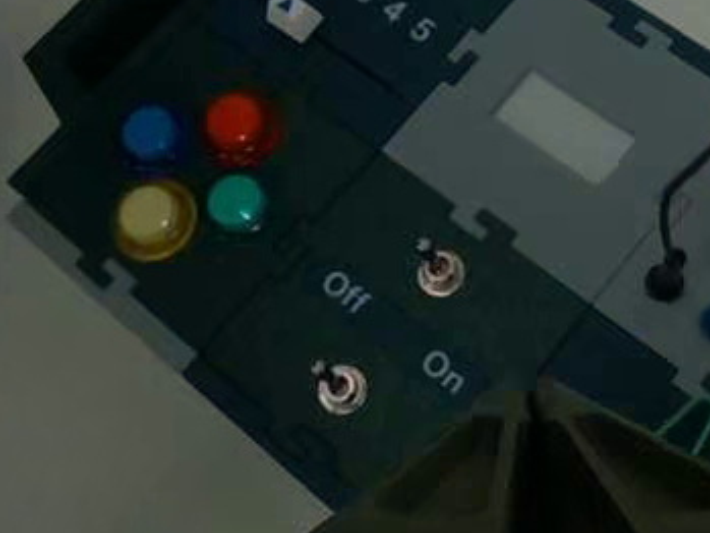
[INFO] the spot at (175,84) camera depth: 35.8cm
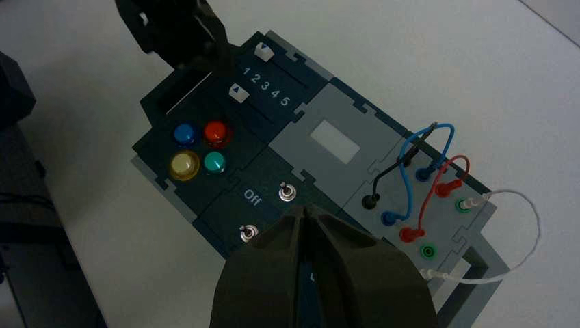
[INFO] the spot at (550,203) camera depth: 33.7cm
